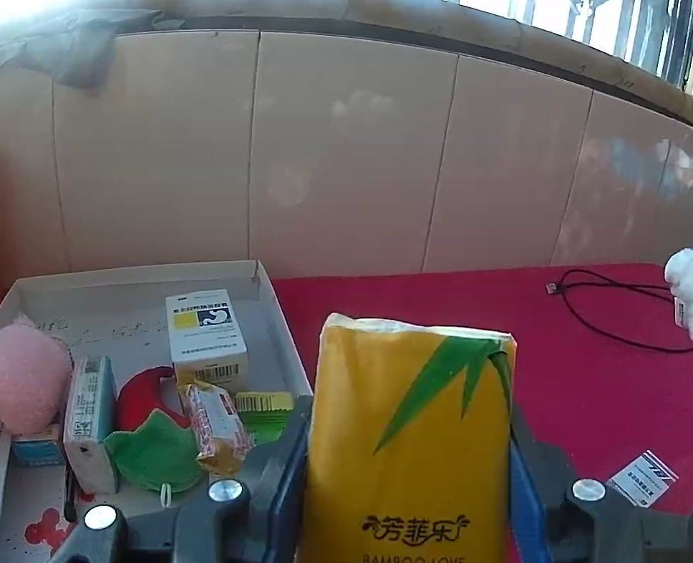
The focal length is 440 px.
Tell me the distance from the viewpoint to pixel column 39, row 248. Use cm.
Maybe 37.7 centimeters.
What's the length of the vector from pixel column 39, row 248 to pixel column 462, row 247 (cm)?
Estimated: 47.7 centimeters.
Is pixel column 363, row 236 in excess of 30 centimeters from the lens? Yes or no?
yes
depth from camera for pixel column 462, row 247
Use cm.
Approximately 51.0 centimeters.
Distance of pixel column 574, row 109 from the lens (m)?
0.456 meters, roughly.
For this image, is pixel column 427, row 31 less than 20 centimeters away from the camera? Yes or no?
no
